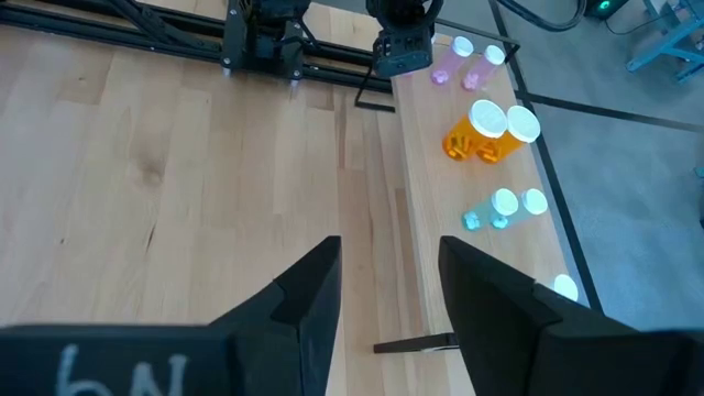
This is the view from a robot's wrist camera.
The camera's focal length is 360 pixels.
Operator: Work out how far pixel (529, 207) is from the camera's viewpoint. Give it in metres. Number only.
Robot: 0.365
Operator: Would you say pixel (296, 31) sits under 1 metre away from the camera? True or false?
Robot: True.
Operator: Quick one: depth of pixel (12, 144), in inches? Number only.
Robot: 16.7
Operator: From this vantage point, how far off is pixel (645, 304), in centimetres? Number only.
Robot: 183.0
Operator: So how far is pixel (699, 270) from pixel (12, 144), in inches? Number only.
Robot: 118.1
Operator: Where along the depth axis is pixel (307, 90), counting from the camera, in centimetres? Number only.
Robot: 60.0
